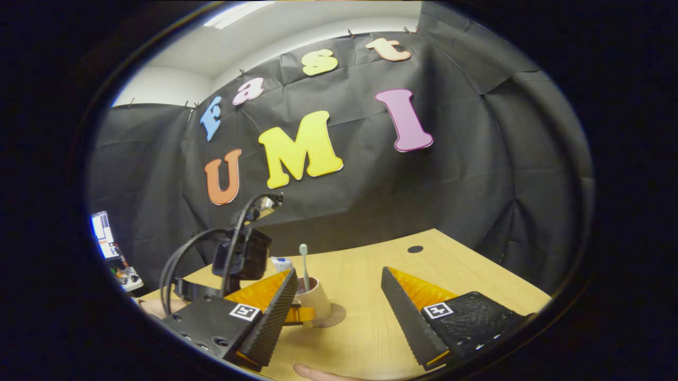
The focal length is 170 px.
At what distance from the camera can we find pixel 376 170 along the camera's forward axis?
618 mm

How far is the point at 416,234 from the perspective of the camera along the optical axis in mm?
631

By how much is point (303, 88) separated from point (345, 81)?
21.8 cm

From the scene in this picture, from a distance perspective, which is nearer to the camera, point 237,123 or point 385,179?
point 385,179

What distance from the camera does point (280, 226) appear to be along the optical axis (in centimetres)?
70.0

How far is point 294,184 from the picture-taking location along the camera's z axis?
0.697 m

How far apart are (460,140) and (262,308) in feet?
2.555

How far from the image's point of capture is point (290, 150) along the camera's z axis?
0.696m

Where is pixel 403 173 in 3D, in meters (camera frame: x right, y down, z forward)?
(0.234, -0.090, 0.604)

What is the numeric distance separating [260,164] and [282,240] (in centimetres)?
41.0

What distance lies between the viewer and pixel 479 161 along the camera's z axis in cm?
51.8

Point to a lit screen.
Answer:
[101, 234]

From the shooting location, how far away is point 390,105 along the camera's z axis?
564 mm

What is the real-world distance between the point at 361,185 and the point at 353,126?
0.273 m

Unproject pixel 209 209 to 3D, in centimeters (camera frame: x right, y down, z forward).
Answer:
(-77.8, 9.5, 77.0)

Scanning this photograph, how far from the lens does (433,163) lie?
576 mm

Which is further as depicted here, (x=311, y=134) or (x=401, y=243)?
(x=311, y=134)

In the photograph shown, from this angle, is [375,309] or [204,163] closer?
[375,309]
